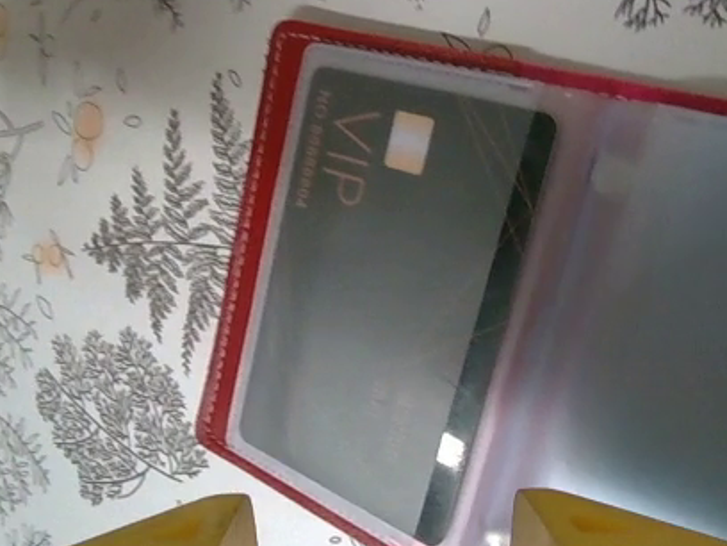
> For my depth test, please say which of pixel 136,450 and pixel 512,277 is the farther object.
pixel 136,450
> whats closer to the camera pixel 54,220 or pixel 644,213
pixel 644,213
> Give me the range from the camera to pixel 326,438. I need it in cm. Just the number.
14.9
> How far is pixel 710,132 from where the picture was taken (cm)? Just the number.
11.1
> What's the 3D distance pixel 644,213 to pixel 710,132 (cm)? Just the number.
1.6
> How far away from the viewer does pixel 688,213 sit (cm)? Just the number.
11.2
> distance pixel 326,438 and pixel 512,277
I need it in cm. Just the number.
5.5
